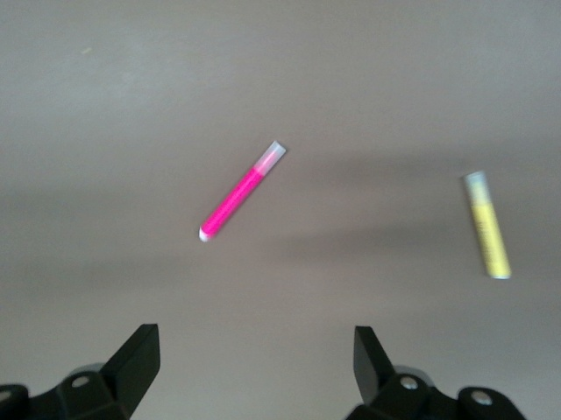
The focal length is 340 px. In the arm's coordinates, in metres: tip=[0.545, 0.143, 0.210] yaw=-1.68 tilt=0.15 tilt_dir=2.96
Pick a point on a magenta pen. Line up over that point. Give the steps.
Magenta pen: at (272, 157)
Where the gripper would land: (272, 211)
Error right in the image ≈ 0.000 m
Error up in the image ≈ 0.061 m
Image right, in the arm's axes = (cos(yaw), sin(yaw)) = (cos(-1.68), sin(-1.68)) = (-0.109, -0.994)
Image up, in the arm's axes = (-sin(yaw), cos(yaw)) = (0.994, -0.109)
Move = error right × image right + error up × image up = 0.000 × (-0.109, -0.994) + 0.061 × (0.994, -0.109) = (0.061, -0.007) m
Goal = tip + move = (0.545, 0.143) + (0.061, -0.007) = (0.606, 0.136) m
Distance to move = √(0.061² + (-0.007)²) = 0.061 m
Lined up before the move (within 0.02 m)? 0.061 ≥ 0.02, so no
